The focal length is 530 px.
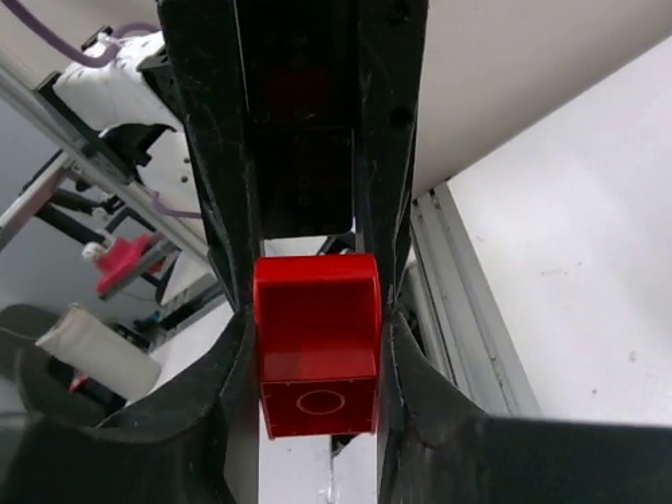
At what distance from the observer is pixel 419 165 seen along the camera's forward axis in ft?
2.615

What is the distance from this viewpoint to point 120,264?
144.9 centimetres

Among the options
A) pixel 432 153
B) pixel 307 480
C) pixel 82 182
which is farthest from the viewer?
pixel 82 182

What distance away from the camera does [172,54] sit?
16.1 centimetres

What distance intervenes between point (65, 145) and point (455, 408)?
759 mm

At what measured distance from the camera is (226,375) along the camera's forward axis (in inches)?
4.07

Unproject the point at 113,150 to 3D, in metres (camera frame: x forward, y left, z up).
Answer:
(0.501, 0.211, 0.096)

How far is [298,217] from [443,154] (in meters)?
0.611

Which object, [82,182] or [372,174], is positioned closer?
[372,174]

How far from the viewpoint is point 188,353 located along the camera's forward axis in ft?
3.029

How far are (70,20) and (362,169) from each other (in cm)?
65.5

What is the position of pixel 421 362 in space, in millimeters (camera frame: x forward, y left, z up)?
(100, -16, -21)

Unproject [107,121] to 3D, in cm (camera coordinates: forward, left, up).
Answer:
(46.5, 20.1, 11.5)

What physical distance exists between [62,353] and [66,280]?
6.558 ft

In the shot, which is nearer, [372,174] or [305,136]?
[372,174]

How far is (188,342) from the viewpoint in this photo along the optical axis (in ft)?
3.126

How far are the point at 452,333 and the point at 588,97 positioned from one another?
1.212 ft

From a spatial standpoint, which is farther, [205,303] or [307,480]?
[205,303]

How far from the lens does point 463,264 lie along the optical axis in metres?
0.618

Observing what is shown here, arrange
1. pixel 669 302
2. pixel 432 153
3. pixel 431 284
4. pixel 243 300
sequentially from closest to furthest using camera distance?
pixel 243 300 → pixel 669 302 → pixel 431 284 → pixel 432 153

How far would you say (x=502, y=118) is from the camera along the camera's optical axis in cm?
75.7

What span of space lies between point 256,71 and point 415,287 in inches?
18.85

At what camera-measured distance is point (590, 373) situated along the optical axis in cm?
42.1
